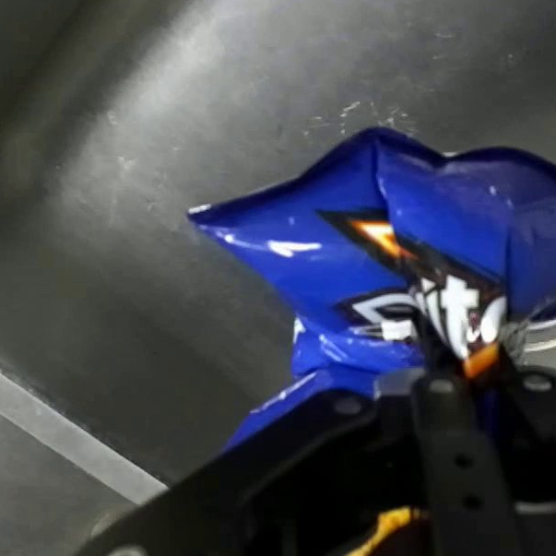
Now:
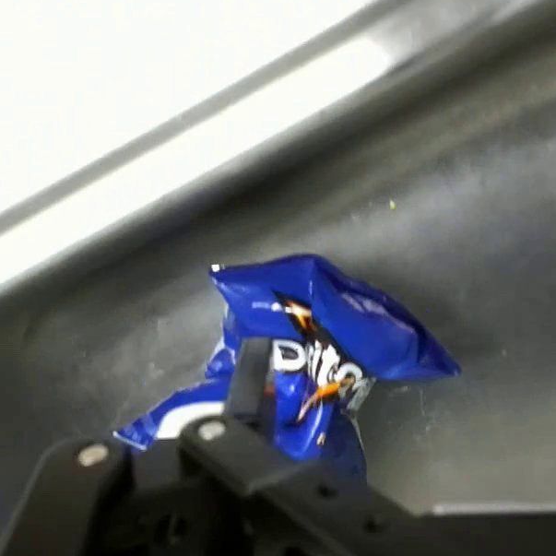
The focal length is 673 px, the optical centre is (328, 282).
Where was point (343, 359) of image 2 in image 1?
moved
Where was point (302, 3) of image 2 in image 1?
out of view
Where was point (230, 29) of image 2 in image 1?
out of view
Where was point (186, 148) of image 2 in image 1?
out of view
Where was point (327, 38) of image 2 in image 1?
out of view
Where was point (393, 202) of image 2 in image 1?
out of view
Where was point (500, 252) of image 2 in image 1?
out of view
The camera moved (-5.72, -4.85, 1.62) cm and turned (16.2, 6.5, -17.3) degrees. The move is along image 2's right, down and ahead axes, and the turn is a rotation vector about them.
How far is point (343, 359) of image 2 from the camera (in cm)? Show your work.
Match in image 1: it moved, so can't triangulate
Depth ≈ 30.3 cm
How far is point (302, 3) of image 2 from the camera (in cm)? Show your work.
Match in image 1: out of view, so can't triangulate
Depth ≈ 20.3 cm
